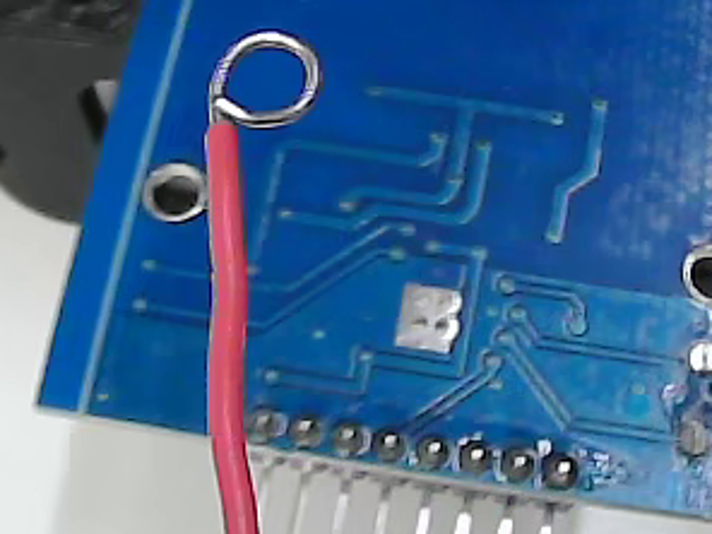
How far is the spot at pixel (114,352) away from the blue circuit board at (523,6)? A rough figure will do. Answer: Somewhere around 77 millimetres.
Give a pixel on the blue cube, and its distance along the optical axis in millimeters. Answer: There isn't a blue cube in this view.
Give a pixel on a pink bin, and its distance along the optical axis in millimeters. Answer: I don't see a pink bin.
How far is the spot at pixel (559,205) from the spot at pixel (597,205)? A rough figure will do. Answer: I'd say 5 millimetres.
